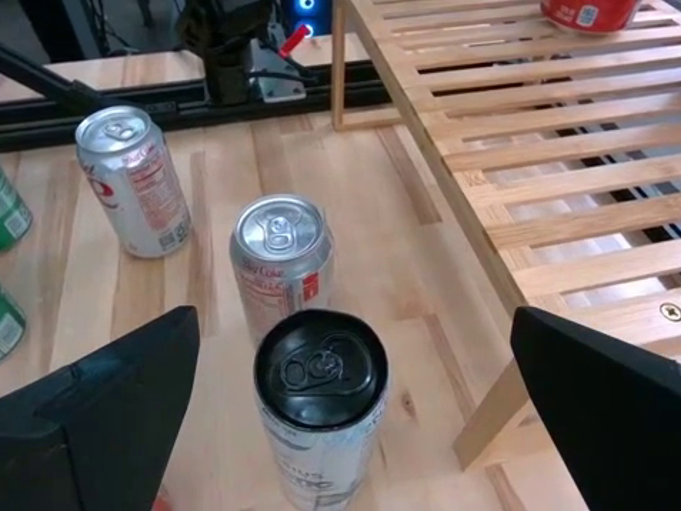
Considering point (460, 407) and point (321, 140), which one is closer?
point (460, 407)

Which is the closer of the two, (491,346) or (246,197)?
(491,346)

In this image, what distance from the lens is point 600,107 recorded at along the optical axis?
0.286 m

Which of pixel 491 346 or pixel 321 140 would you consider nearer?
pixel 491 346

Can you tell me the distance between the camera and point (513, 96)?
0.294 meters

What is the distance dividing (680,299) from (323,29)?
187.7cm

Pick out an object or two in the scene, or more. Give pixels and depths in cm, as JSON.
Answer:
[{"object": "black-topped can", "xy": [320, 377], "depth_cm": 18.6}]

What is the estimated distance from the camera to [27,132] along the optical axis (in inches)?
19.86

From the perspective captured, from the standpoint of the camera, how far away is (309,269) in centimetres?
27.6

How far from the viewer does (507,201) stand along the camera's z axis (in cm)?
23.4

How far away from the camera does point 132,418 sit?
74 mm

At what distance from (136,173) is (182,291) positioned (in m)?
0.108

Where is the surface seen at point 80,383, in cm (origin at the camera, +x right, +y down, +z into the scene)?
(-3.9, 1.9, 6.8)

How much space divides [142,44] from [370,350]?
232.6 cm

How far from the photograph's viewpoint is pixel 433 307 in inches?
15.41

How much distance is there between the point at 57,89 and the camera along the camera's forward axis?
0.465m

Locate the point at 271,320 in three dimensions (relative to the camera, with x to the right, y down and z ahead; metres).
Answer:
(-0.045, 0.043, 0.305)
